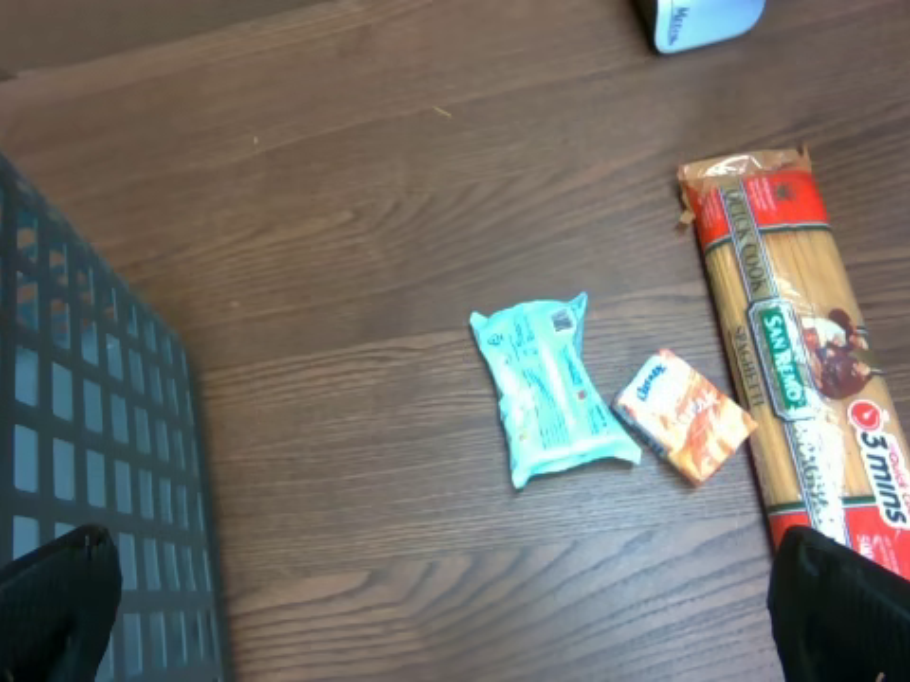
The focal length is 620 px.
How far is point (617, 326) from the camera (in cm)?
44.1
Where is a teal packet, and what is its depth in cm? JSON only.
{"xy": [565, 432], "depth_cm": 39.1}
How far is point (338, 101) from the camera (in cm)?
56.2
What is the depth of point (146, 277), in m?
0.523
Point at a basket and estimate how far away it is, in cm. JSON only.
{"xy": [12, 406], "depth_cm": 23.7}
